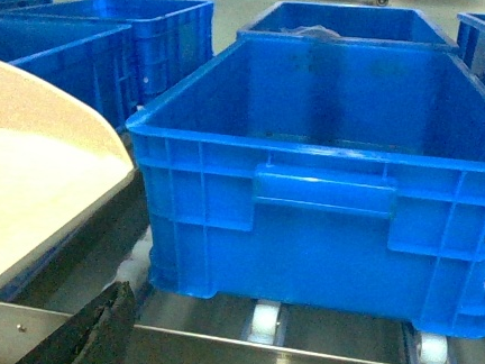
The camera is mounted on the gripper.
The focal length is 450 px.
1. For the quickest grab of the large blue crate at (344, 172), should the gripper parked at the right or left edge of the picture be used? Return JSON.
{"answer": "right"}
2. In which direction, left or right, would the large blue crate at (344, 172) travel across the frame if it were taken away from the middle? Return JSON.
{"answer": "right"}
